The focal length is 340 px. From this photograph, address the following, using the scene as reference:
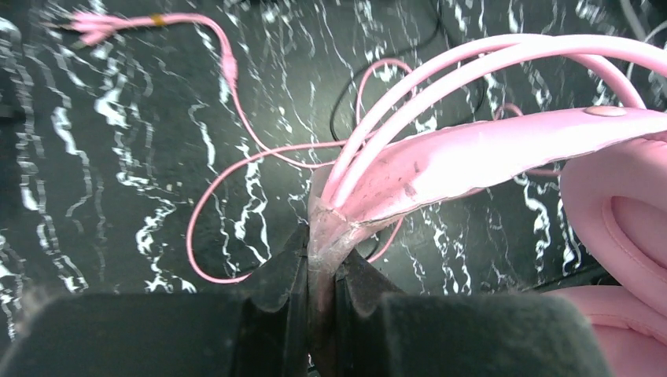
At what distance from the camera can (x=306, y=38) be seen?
39.8cm

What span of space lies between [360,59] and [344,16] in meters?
0.053

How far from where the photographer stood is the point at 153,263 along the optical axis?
383mm

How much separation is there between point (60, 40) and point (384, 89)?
0.363 m

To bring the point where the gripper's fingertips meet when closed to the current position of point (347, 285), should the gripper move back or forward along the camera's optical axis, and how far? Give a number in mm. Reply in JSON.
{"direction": "back", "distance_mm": 68}

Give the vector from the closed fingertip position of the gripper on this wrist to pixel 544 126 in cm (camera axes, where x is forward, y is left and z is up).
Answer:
(-4.4, -7.0, 3.8)

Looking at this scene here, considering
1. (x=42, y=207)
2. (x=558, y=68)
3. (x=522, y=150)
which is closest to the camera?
(x=522, y=150)

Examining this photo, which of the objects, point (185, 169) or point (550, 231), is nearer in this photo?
point (185, 169)

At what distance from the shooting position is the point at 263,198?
39.7 centimetres

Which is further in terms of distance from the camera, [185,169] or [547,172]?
[547,172]

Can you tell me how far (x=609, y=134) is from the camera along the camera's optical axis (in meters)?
0.103

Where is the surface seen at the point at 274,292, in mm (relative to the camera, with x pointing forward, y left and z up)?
(76, 12, -23)

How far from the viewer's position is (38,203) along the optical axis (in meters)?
0.365

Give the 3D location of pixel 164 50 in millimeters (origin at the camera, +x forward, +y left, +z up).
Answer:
(378, 182, 158)

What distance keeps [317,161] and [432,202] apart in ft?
1.021

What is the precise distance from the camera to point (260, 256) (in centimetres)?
39.9

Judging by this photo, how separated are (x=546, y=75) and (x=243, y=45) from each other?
38.7 cm

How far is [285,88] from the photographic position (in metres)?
0.397

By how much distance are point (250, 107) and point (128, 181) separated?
159mm

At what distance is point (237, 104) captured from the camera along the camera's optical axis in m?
0.384

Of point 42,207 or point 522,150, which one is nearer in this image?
point 522,150

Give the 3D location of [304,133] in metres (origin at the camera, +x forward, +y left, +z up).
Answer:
(0.401, 0.027, 0.068)

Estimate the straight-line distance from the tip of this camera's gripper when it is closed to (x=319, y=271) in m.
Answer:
0.050

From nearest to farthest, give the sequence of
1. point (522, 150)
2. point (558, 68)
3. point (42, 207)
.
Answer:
point (522, 150) → point (42, 207) → point (558, 68)

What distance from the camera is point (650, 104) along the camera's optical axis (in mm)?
461

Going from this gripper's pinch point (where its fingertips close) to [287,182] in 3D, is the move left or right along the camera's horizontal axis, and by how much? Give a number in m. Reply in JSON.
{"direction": "left", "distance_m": 0.044}

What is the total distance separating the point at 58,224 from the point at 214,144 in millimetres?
190
